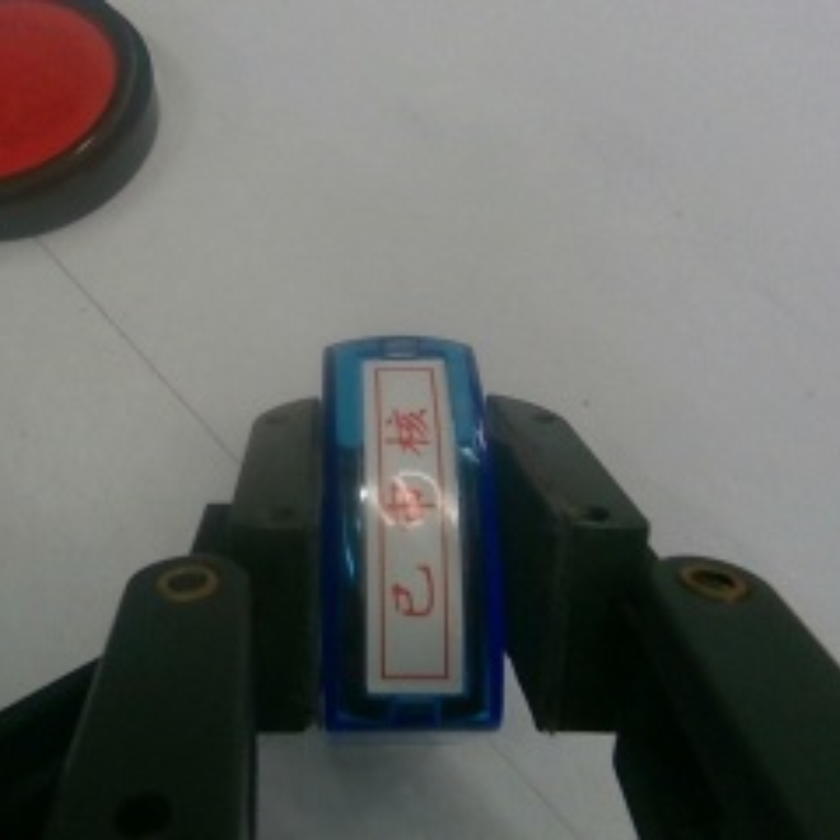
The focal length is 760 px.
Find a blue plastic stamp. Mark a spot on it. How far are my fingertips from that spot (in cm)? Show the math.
Where the fingertips would meet: at (394, 463), depth ≈ 11.2 cm
Blue plastic stamp: at (411, 575), depth ≈ 8.0 cm
Forward = object depth - fingertip depth = 8.0 - 11.2 = -3.2 cm
Right of the fingertips ≈ -0.1 cm
Down from the fingertips ≈ 1.0 cm
Total distance = √(forward² + right² + down²) = √((-3.2)² + (-0.1)² + 1.0²) = 3.4 cm
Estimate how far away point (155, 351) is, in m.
0.158
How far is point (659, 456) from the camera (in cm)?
14.8
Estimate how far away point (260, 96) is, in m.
0.186
